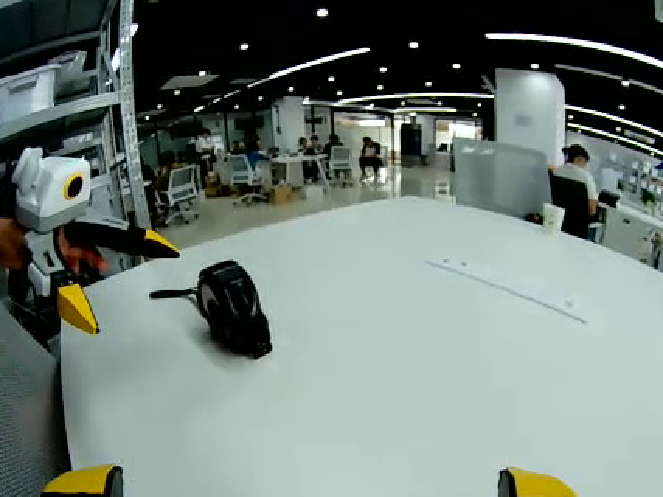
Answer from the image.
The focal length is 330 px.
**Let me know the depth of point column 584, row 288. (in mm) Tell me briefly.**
466 millimetres, roughly.

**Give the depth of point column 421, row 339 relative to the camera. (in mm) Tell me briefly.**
About 338 millimetres from the camera.

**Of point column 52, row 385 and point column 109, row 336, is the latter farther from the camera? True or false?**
true

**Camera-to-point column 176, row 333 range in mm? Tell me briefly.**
Maybe 356 millimetres.

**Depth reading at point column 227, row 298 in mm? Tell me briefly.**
Estimated at 306 millimetres.

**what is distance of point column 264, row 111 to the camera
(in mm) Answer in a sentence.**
I'd say 5562 millimetres.

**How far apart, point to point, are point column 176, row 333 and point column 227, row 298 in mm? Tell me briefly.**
Roughly 111 millimetres in a straight line.

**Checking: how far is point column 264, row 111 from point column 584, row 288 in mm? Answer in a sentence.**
It's about 5943 millimetres.

